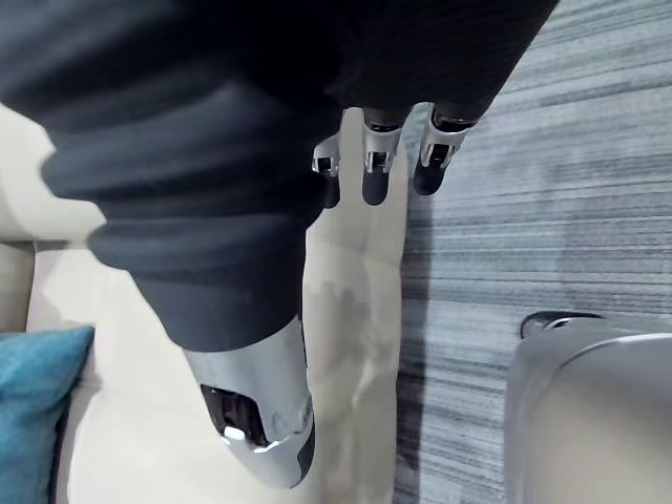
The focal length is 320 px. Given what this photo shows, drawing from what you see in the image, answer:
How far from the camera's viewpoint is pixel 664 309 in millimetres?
430

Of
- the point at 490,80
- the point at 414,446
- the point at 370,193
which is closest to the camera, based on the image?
the point at 490,80

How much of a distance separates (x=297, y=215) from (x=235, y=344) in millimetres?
28

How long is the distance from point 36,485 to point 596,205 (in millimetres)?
877

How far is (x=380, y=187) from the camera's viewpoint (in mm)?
183

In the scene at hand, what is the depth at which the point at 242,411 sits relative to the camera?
0.220ft

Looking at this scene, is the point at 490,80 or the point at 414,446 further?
the point at 414,446

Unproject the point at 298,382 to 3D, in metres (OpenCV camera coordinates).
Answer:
(-0.007, 0.027, 0.073)

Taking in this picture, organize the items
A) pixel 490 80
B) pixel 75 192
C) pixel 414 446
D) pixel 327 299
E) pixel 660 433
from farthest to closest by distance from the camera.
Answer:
pixel 414 446 > pixel 327 299 > pixel 660 433 > pixel 490 80 > pixel 75 192

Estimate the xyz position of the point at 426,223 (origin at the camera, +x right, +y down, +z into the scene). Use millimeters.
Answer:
(186, -78, 598)

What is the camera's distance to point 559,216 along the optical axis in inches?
19.65

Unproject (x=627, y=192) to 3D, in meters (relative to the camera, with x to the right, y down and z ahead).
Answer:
(0.441, -0.106, 0.461)

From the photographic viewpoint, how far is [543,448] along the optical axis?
0.447 ft

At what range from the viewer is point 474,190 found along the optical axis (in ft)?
1.848

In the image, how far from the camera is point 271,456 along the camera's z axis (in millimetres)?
73

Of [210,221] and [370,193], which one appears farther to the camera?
[370,193]

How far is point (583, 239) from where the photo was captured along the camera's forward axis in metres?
0.482

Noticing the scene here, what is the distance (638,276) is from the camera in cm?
44.8

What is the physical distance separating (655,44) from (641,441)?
649 millimetres

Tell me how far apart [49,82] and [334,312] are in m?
0.328

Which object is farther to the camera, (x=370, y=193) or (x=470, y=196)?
(x=470, y=196)

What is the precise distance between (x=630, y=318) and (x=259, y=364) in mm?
590
